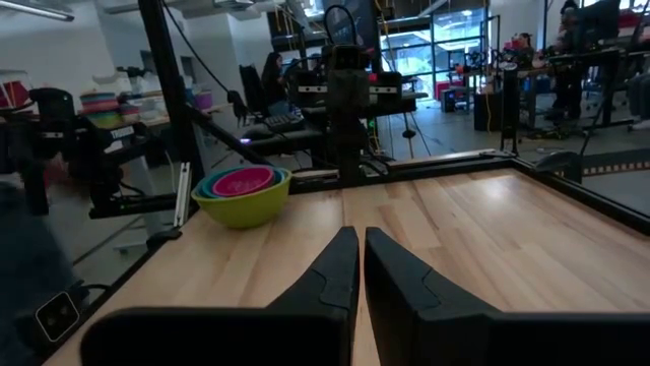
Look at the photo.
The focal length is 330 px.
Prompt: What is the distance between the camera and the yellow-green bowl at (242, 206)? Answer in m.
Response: approximately 0.575 meters

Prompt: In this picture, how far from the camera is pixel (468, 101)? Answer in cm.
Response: approximately 542.7 centimeters

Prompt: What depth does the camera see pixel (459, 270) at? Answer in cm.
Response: approximately 40.6 centimeters

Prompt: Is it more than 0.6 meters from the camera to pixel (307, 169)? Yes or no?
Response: yes

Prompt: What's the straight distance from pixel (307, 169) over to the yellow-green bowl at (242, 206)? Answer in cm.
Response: approximately 37.1 centimeters

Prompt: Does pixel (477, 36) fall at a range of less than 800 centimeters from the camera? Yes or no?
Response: yes

